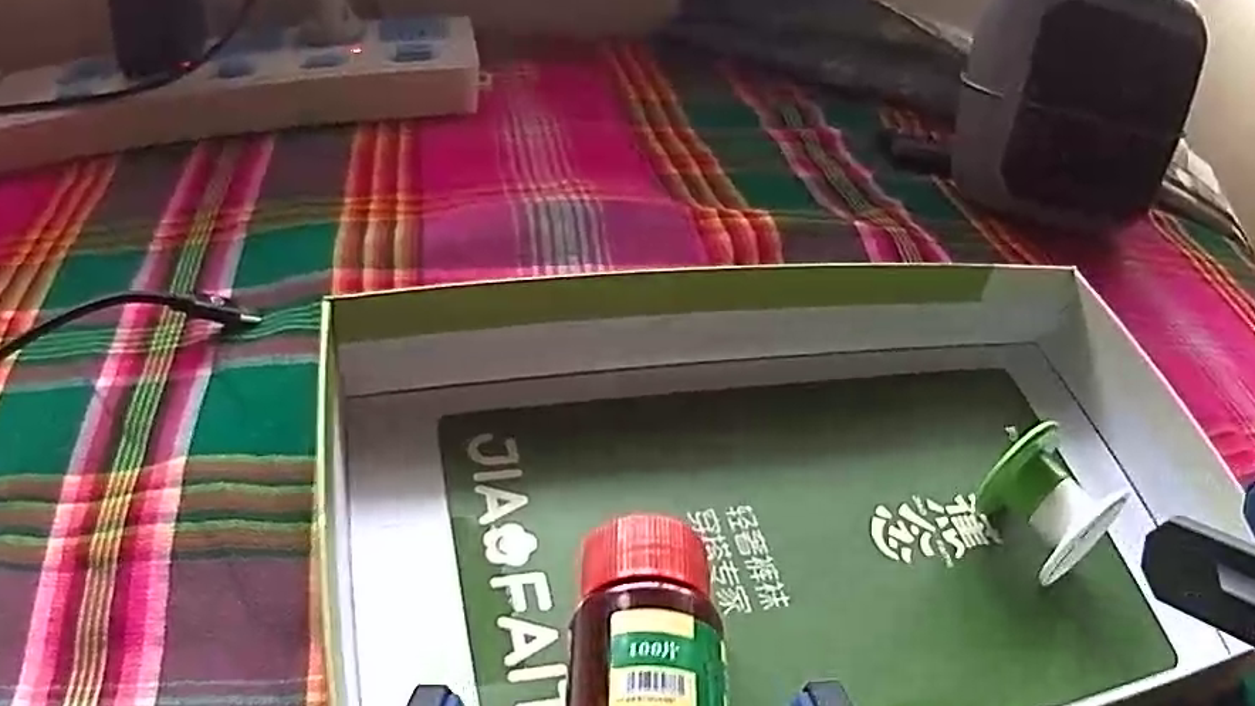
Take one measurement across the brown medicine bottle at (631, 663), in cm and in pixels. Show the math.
Actual size ≈ 2.9 cm
Edge pixels: (570, 663), (723, 663)
Size in pixels = 723 - 570 = 153 px
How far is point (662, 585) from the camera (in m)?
0.170
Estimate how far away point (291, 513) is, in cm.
21.2
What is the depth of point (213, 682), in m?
0.178
